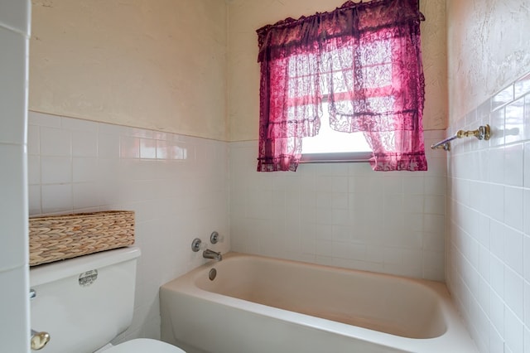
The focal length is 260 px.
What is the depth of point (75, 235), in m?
1.00
